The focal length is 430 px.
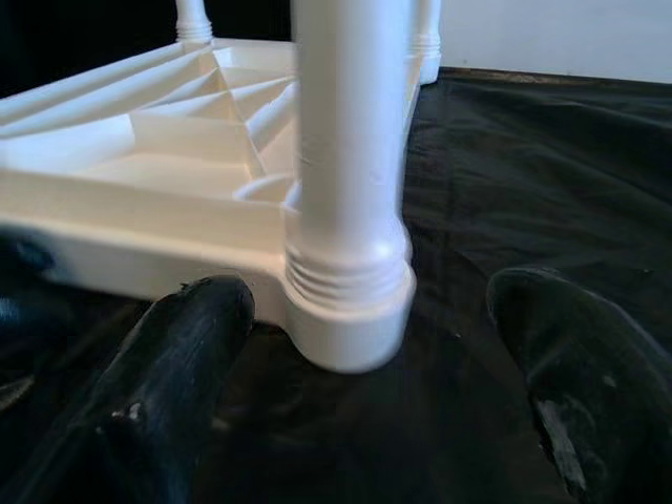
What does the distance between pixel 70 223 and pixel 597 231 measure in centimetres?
26.4

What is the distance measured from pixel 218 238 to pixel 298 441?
0.253 feet

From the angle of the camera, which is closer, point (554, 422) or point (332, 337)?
point (554, 422)

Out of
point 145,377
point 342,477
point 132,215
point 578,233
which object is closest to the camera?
point 145,377

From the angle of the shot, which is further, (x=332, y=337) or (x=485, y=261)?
(x=485, y=261)

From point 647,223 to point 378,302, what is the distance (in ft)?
0.643

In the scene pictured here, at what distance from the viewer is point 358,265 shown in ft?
0.440

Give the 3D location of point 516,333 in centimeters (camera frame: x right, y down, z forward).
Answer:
(3.8, 1.8, 9.0)

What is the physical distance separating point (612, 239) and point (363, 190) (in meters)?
0.178

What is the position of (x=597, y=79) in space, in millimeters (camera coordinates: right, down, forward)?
(318, -203, 512)

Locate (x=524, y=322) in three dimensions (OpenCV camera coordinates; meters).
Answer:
(0.038, 0.016, 0.086)

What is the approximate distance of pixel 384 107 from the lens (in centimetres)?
11.3

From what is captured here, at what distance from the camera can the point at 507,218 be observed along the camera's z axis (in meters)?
0.249

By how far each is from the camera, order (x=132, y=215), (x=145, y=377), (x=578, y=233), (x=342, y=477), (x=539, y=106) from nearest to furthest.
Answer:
1. (x=145, y=377)
2. (x=342, y=477)
3. (x=132, y=215)
4. (x=578, y=233)
5. (x=539, y=106)

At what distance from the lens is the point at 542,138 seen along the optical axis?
0.347m

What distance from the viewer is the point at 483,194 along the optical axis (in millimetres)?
272

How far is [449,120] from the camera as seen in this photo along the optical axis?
1.294 ft

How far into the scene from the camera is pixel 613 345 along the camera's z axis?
0.064m

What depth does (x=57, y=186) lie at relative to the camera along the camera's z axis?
178 mm

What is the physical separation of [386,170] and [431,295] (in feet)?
0.277

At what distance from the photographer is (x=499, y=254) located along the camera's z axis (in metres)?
0.220

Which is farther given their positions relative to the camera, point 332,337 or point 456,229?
point 456,229
